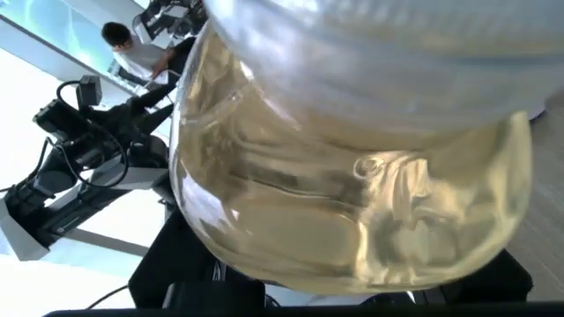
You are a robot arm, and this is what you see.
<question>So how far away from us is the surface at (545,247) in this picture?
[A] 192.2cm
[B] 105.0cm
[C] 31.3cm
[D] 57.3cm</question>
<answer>C</answer>
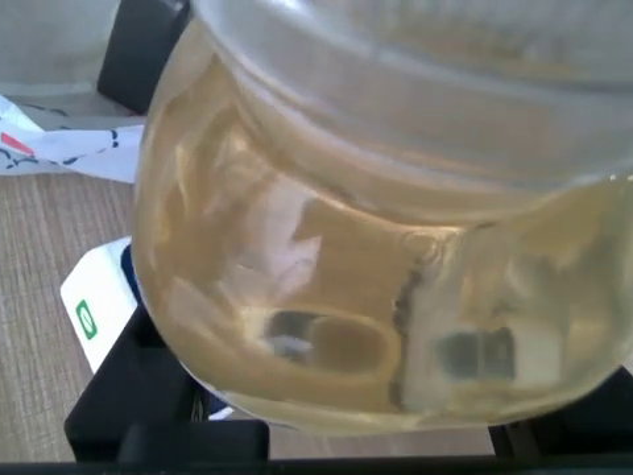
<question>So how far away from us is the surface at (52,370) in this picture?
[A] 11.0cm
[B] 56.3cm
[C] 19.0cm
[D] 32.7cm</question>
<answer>C</answer>
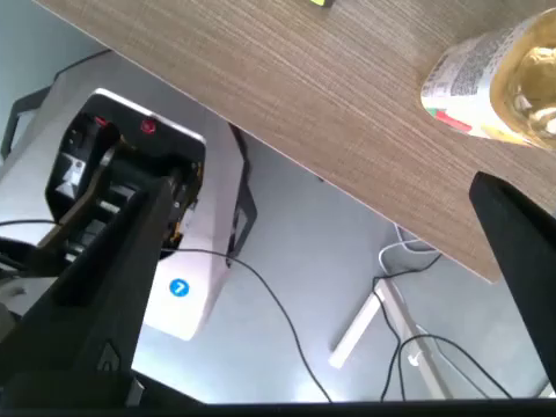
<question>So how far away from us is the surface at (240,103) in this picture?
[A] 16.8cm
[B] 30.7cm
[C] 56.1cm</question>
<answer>B</answer>
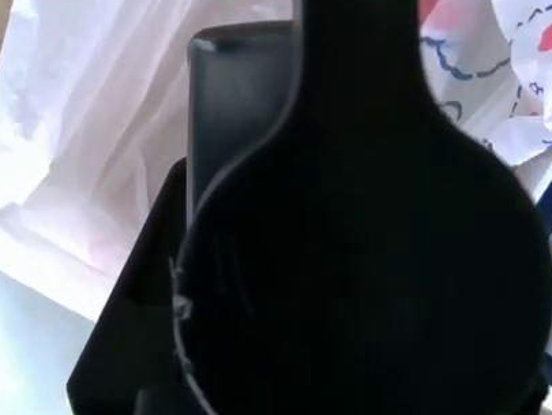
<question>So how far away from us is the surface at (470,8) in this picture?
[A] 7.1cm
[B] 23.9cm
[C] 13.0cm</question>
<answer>B</answer>
